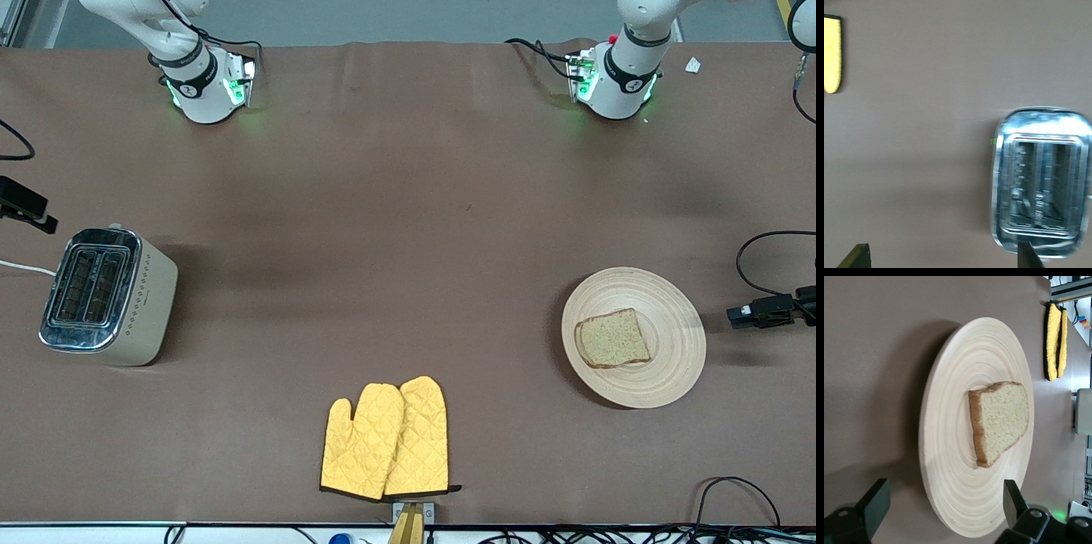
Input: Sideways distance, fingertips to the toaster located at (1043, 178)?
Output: 152 millimeters right
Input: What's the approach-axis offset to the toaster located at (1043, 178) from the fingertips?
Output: 255 millimeters
